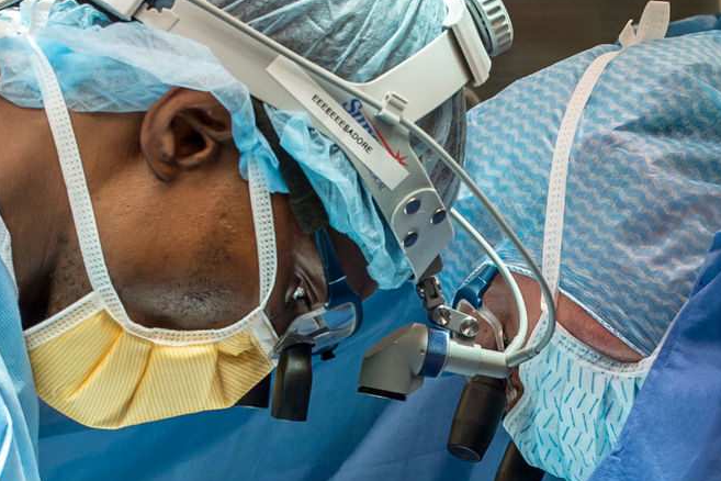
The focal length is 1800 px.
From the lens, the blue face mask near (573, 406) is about 128.8 cm away.
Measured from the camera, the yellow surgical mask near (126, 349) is 113.9 cm away.
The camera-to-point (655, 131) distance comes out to 129.6 cm.
